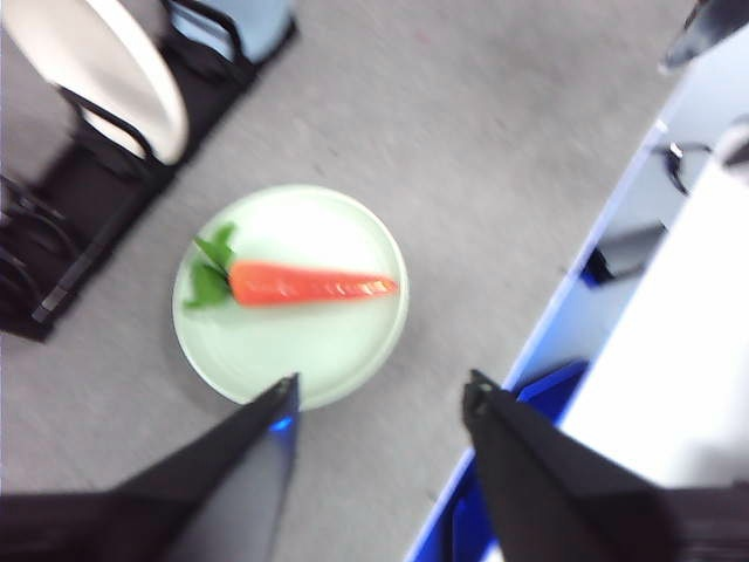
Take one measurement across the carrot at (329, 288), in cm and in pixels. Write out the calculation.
True size ≈ 14.1 cm
Edges: (229, 282), (392, 292)
Size in the image = sqrt((392 - 229)^2 + (292 - 282)^2) = 163 px
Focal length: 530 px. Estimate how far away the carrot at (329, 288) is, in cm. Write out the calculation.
Depth = focal length * true size / size in the image = 530 * 14.1 / 163 = 45.8 cm
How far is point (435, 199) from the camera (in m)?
0.503
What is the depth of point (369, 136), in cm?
53.2
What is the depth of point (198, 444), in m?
0.093
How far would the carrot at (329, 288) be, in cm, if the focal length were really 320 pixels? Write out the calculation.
Depth = focal length * true size / size in the image = 320 * 14.1 / 163 = 27.7 cm
